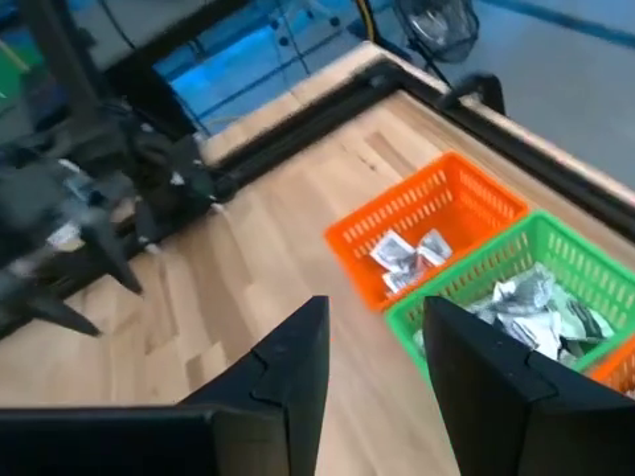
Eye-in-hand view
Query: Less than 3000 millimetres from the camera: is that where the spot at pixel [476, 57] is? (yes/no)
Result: Yes.
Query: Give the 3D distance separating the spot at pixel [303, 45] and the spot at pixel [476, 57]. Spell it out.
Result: One thousand two hundred sixty-seven millimetres.
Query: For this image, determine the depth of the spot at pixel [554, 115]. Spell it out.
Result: One thousand six hundred fifty millimetres.
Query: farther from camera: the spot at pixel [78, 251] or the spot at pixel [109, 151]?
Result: The spot at pixel [78, 251].
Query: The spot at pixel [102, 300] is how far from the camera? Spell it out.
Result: Five hundred seventy-eight millimetres.
